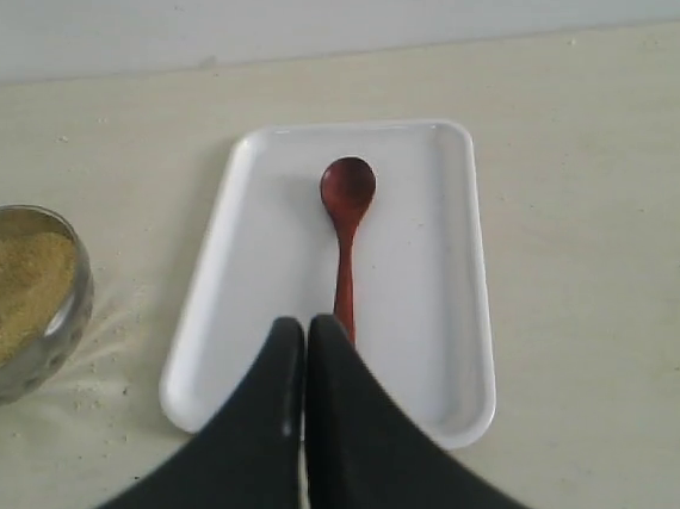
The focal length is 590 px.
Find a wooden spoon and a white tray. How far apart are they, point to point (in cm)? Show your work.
Wooden spoon: at (347, 185), depth ≈ 44.7 cm
White tray: at (267, 261), depth ≈ 42.8 cm
Difference in the image plane ≈ 8.2 cm
Depth difference = 44.7 − 42.8 = 1.9 cm
Total distance = √(difference in the image plane² + depth difference²) = √(8.2² + 1.9²) = 8.4 cm
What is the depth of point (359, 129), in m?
0.503
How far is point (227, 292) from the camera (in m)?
0.415
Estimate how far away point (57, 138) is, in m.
0.575
